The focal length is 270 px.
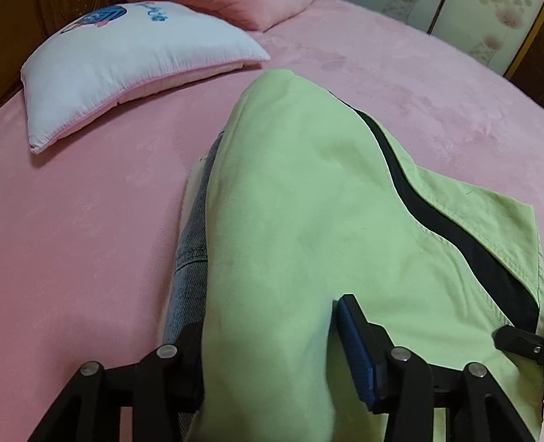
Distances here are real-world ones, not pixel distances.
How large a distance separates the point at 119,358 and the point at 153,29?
16.02 inches

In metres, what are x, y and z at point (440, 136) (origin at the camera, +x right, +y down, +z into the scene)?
(0.301, -0.155, 0.402)

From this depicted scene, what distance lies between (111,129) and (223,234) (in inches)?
11.78

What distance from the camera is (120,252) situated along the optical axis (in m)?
0.222

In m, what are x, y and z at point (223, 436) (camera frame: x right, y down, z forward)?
(-0.016, 0.066, 0.063)

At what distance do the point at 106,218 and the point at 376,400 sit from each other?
27.0 cm

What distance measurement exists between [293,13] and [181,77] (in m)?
0.555

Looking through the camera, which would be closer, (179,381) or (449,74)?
(179,381)

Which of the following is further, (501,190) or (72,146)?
(501,190)

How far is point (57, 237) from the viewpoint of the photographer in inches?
8.58

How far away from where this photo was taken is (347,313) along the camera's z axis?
0.310 feet

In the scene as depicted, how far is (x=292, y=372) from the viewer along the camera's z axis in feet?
0.242

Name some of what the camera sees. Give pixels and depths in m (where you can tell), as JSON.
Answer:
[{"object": "pink bed", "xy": [61, 222], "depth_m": 0.227}, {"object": "light green garment", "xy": [298, 217]}]

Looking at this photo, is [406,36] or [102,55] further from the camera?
[406,36]

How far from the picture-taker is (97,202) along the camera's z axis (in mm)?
243

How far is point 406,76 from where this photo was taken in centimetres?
51.9

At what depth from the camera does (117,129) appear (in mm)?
297

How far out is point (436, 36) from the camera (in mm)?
1260
